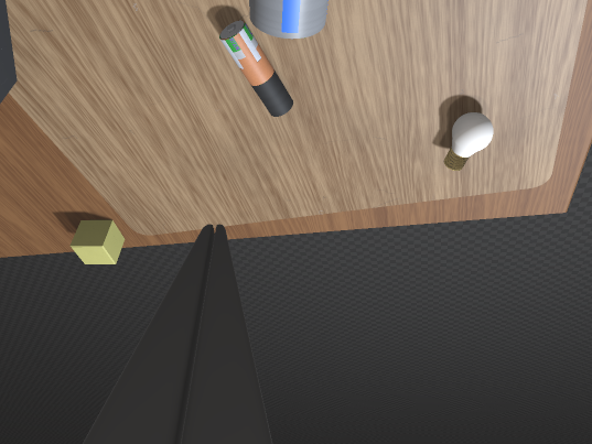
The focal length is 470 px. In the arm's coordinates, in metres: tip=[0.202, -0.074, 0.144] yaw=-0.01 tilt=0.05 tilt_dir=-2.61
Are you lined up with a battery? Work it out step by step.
Battery: pixel (256, 67)
Going straight down, the gripper lands at: (263, 2)
Error right in the image ≈ -0.004 m
Error up in the image ≈ -0.026 m
Image right, in the arm's axes = (cos(yaw), sin(yaw)) = (cos(-0.01), sin(-0.01)) = (1.000, -0.010)
Image up, in the arm's axes = (-sin(yaw), cos(yaw)) = (0.010, 1.000)
Move = error right × image right + error up × image up = -0.004 × (1.000, -0.010) + (-0.026) × (0.010, 1.000) = (-0.004, -0.026) m
New position = tip + move = (0.202, -0.074) + (-0.004, -0.026) = (0.198, -0.100) m
Distance to move = √((-0.004)² + (-0.026)²) = 0.026 m
Lined up (within 0.02 m)? 0.026 ≥ 0.02, so no
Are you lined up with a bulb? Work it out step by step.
Bulb: pixel (467, 139)
Going straight down, the gripper lands at: (263, 2)
Error right in the image ≈ 0.108 m
Error up in the image ≈ -0.059 m
Image right, in the arm's axes = (cos(yaw), sin(yaw)) = (cos(-0.01), sin(-0.01)) = (1.000, -0.010)
Image up, in the arm's axes = (-sin(yaw), cos(yaw)) = (0.010, 1.000)
Move = error right × image right + error up × image up = 0.108 × (1.000, -0.010) + (-0.059) × (0.010, 1.000) = (0.107, -0.060) m
New position = tip + move = (0.202, -0.074) + (0.107, -0.060) = (0.309, -0.134) m
Distance to move = √(0.107² + (-0.060)²) = 0.123 m
Lined up (within 0.02 m)? 0.123 ≥ 0.02, so no
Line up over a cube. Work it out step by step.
Cube: pixel (97, 241)
Going straight down, the gripper lands at: (263, 2)
Error right in the image ≈ -0.126 m
Error up in the image ≈ -0.173 m
Image right, in the arm's axes = (cos(yaw), sin(yaw)) = (cos(-0.01), sin(-0.01)) = (1.000, -0.010)
Image up, in the arm's axes = (-sin(yaw), cos(yaw)) = (0.010, 1.000)
Move = error right × image right + error up × image up = -0.126 × (1.000, -0.010) + (-0.173) × (0.010, 1.000) = (-0.128, -0.172) m
New position = tip + move = (0.202, -0.074) + (-0.128, -0.172) = (0.074, -0.246) m
Distance to move = √((-0.128)² + (-0.172)²) = 0.214 m
Lined up to begin with (within 0.02 m)? 0.214 ≥ 0.02, so no
